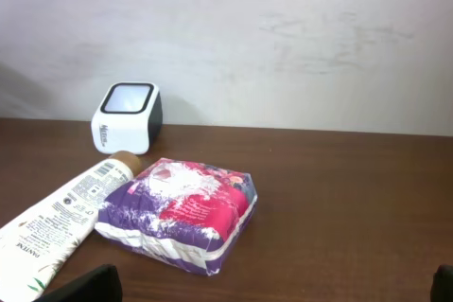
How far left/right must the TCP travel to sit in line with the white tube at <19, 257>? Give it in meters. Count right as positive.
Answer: -0.226
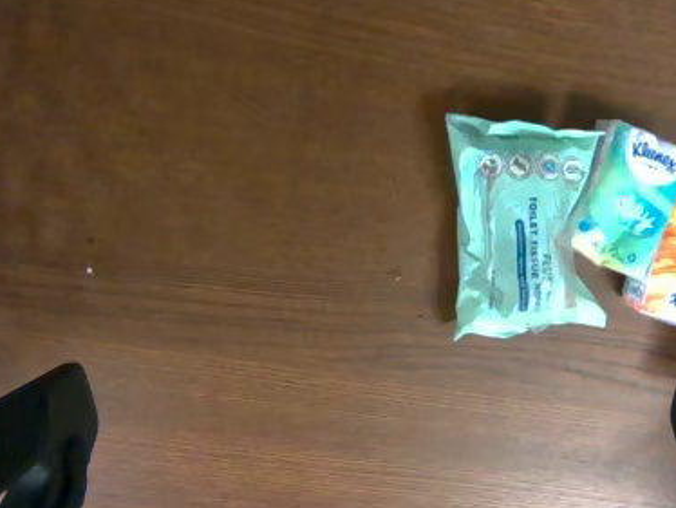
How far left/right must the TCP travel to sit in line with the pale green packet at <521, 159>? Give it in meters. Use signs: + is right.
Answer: 0.069
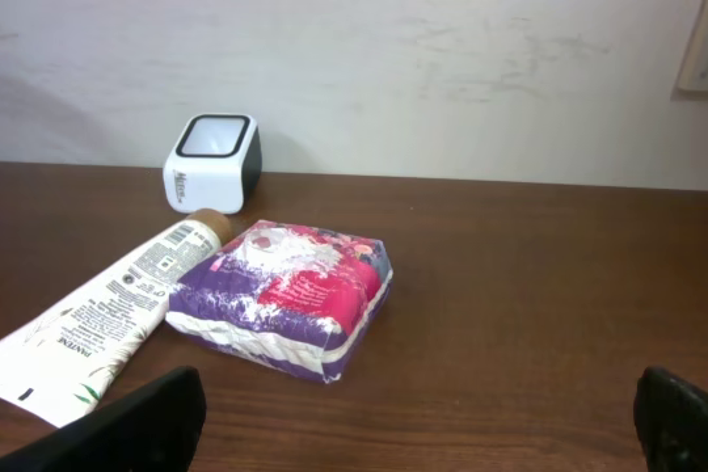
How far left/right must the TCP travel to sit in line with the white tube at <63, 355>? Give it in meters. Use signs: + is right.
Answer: -0.226
